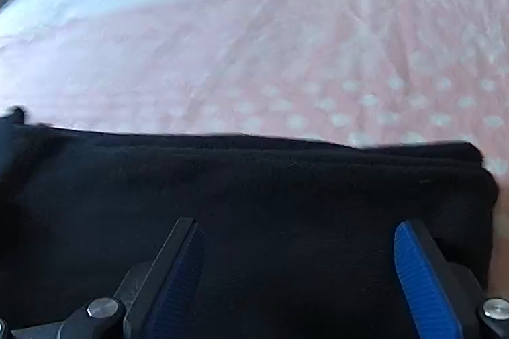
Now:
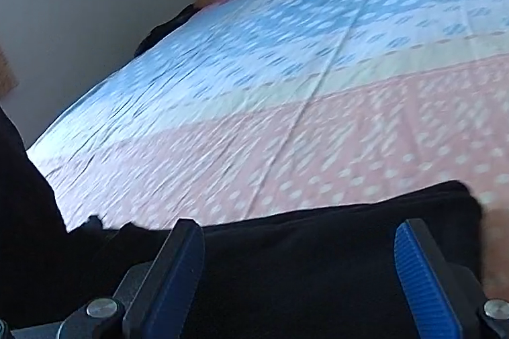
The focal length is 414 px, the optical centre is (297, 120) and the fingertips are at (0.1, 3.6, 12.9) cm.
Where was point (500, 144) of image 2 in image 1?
out of view
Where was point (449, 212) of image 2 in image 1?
[457, 189]
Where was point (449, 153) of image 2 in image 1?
[450, 89]
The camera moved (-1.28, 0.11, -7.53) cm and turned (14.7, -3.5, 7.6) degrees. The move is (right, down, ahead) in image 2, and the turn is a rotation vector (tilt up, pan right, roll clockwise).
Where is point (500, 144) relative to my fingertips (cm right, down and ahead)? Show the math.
In image 1: out of view, so can't triangulate
Depth ~ 25.9 cm
Right of the camera ~ 13.9 cm
Down from the camera ~ 1.7 cm
From the fingertips = (right, down, depth) - fingertips = (13.9, 1.7, 25.9) - (0.1, 3.6, 12.9) = (13.8, -1.9, 13.0) cm
Between the fingers? no
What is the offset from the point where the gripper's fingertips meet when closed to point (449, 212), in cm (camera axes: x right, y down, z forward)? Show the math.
In image 1: (457, 189)
Lens distortion: noticeable, but triangulation still works here
With the camera's turn undone = (457, 189) rotated by (-14.7, 3.5, -7.6) degrees = (516, 282)
Parallax in y = 282 - 212 = 70 px
Pixels from centre = 282 - 120 = 162 px
Depth = (focal length * move down - pixels from centre * move ahead) / parallax = (414 * 0.11 - 162 * (-7.53)) / 70 = (45.54 - (-1219.86)) / 70 = 1265.4 / 70 = 18.1 cm
Right of the camera ~ 7.1 cm
Down from the camera ~ 4.3 cm
From the fingertips = (right, down, depth) - fingertips = (7.1, 4.3, 18.1) - (0.1, 3.6, 12.9) = (7.0, 0.7, 5.2) cm
Between the fingers? no
